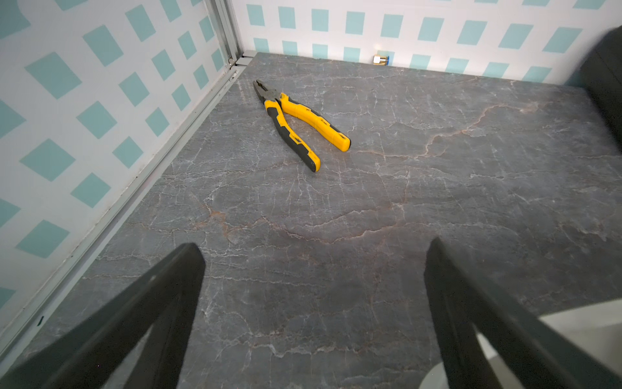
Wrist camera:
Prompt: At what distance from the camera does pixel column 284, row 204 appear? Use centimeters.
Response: 24.7 centimeters

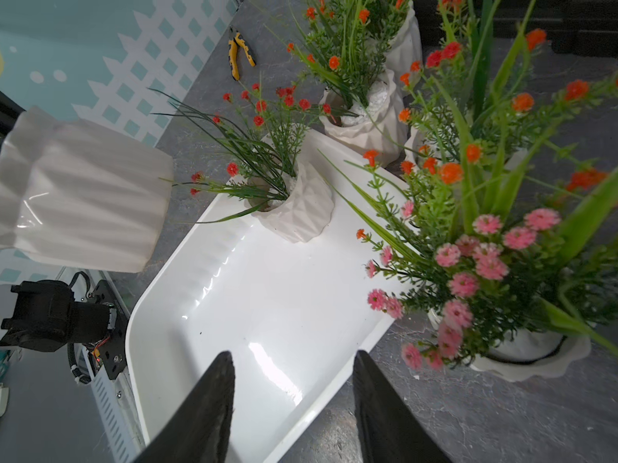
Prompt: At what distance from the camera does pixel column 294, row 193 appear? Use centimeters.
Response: 27.0 centimeters

